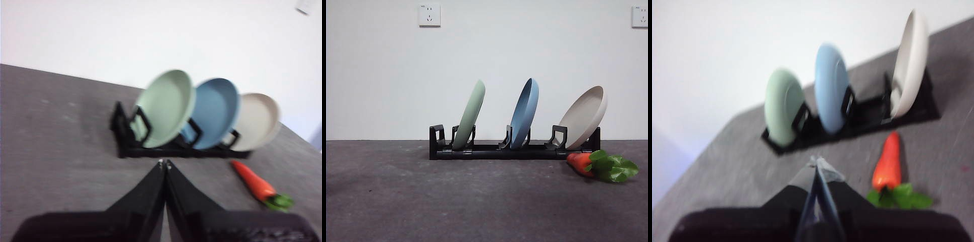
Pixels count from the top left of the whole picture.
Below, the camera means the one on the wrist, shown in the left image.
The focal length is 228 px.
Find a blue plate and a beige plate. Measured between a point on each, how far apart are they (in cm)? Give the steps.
Blue plate: at (216, 110), depth ≈ 60.5 cm
Beige plate: at (257, 121), depth ≈ 67.4 cm
Gap in the image plane ≈ 13.9 cm
Depth gap = 67.4 - 60.5 = 6.9 cm
Distance = sqrt(gap in the image plane^2 + depth gap^2) = sqrt(13.9^2 + 6.9^2) = 15.5 cm
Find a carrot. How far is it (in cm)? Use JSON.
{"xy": [253, 181], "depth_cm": 54.2}
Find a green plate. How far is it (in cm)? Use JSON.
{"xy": [165, 106], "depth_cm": 55.8}
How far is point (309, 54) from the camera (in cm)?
112.0
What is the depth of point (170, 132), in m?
0.491
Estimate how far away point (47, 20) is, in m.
0.655
